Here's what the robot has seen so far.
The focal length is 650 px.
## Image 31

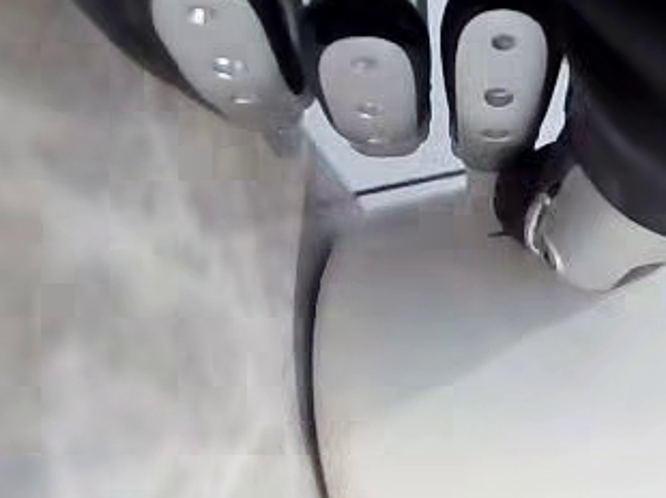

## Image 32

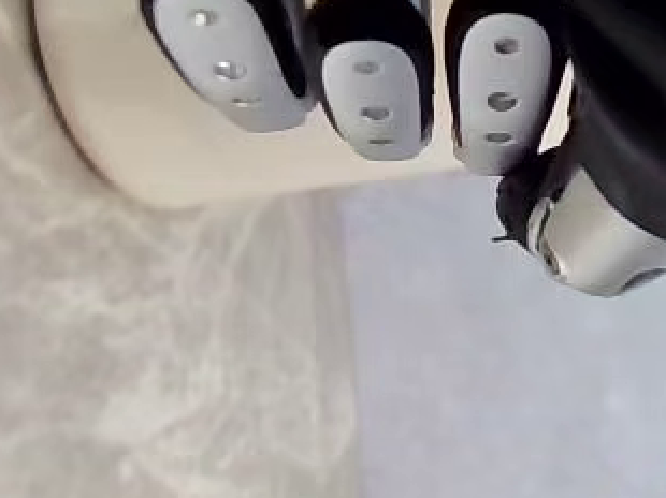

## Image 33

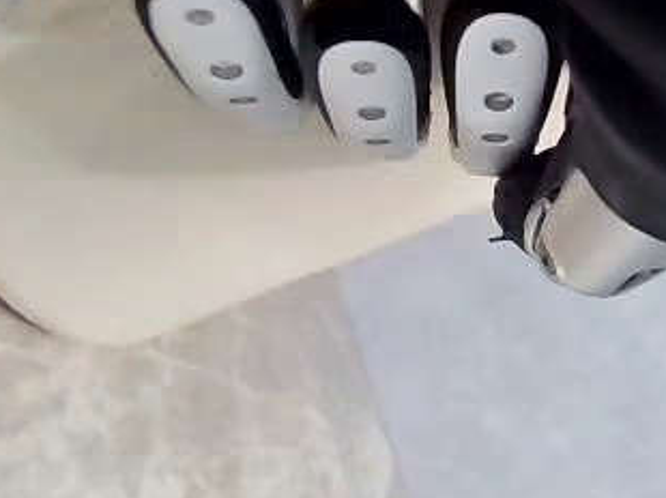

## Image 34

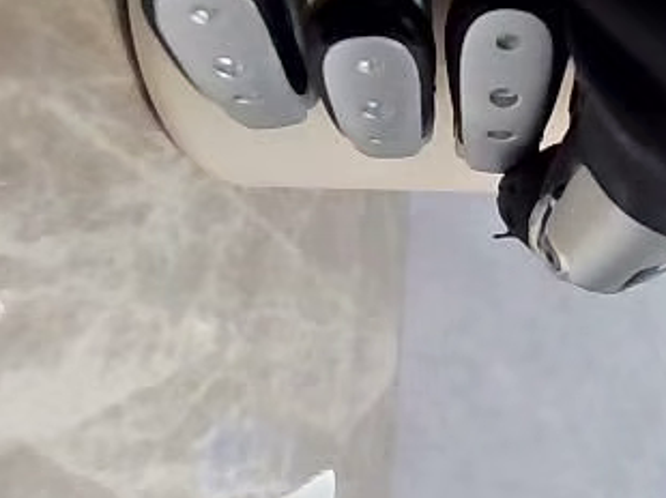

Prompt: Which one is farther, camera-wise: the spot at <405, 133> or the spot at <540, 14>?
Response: spot at <405, 133>

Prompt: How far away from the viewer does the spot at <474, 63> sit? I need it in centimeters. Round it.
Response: 9

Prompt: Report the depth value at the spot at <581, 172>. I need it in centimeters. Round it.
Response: 9

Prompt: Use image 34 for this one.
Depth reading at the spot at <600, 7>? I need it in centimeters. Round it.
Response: 5

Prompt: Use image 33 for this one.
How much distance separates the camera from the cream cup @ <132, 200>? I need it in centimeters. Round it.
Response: 16

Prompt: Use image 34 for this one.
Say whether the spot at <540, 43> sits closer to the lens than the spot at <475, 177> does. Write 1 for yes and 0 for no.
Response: 1

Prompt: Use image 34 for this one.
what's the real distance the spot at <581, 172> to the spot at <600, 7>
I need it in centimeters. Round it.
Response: 4

